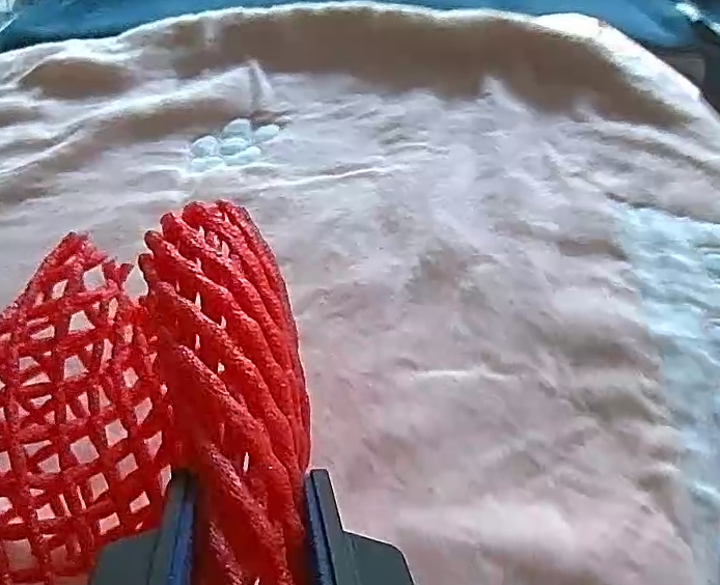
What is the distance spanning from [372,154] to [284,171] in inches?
1.58

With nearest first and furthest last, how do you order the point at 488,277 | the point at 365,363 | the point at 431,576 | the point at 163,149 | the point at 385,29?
the point at 431,576 → the point at 365,363 → the point at 488,277 → the point at 163,149 → the point at 385,29

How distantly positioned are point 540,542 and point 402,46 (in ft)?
0.866

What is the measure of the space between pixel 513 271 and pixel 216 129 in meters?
0.160

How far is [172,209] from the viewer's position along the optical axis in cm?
25.8

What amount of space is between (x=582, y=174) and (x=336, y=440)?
0.167 metres

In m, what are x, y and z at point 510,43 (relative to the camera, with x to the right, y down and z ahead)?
(0.086, -0.134, 0.324)

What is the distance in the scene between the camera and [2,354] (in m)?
0.137

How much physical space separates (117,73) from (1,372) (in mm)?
260

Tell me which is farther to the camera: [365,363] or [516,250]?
[516,250]

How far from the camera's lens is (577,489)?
17.2 cm

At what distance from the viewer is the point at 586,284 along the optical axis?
8.91 inches

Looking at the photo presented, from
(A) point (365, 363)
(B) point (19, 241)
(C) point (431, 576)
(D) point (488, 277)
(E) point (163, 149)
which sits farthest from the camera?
(E) point (163, 149)

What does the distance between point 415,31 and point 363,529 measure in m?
0.268

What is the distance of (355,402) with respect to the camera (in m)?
0.192

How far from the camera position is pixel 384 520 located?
0.545 feet

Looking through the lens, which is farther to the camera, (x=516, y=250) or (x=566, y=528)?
(x=516, y=250)

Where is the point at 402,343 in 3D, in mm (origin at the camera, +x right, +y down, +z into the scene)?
(14, 16, 208)

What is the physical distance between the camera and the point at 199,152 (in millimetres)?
286

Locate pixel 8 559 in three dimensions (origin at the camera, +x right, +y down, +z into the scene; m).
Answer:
(-0.080, 0.063, 0.123)

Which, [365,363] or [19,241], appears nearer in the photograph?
[365,363]

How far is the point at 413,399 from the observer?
0.193m

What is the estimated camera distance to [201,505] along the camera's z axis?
0.100 metres
